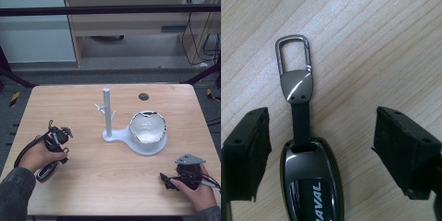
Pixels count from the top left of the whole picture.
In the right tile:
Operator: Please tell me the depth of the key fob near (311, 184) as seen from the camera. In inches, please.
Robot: Maybe 5.3 in.
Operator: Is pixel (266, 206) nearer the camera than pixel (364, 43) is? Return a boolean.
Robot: False
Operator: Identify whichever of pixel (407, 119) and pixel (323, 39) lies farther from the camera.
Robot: The more distant is pixel (323, 39).
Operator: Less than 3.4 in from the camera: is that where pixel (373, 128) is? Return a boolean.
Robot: False
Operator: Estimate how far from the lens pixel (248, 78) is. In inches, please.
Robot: The camera is 5.2 in from pixel (248, 78).
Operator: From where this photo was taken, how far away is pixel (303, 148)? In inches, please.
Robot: It's roughly 5.0 in from the lens.
